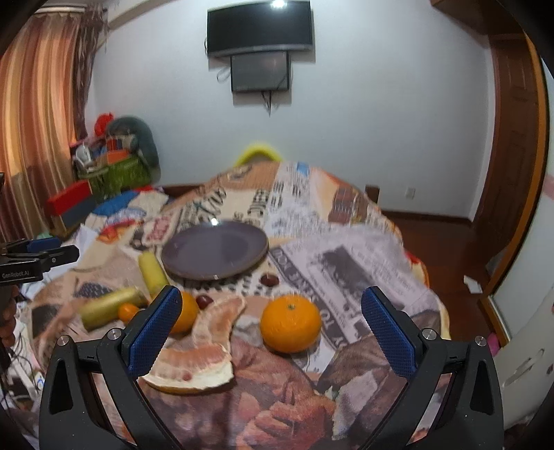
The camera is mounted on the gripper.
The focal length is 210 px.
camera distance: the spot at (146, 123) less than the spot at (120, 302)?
No.

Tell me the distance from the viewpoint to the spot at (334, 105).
1274mm.

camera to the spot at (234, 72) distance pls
1152mm.

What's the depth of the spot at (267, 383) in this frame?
173mm.

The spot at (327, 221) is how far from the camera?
484mm.

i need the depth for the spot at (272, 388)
168mm.

